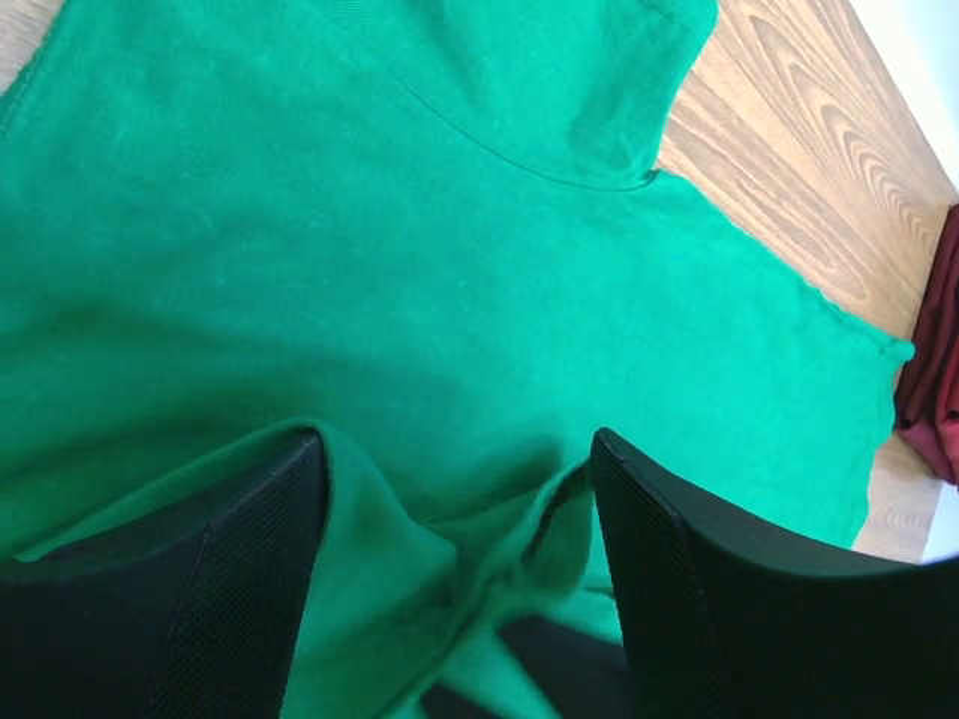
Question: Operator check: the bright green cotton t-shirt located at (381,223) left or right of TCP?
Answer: Confirmed: left.

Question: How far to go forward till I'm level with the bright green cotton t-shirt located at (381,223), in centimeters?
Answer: Estimated 7.2 cm.

